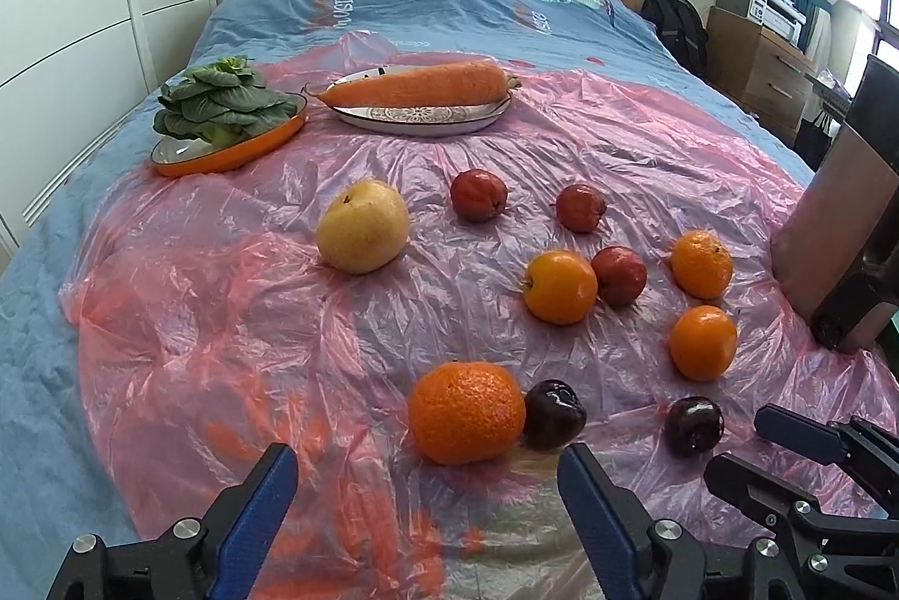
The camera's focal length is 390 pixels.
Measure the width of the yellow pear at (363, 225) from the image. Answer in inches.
~2.1 in.

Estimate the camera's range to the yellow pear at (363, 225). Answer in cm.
~18.8 cm.

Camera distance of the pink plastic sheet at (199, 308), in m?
~0.175 m.

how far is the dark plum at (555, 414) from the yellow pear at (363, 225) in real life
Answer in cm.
~12.6 cm.

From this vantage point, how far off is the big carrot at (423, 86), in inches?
~12.2 in.

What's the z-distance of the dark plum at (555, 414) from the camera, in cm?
~14.8 cm.

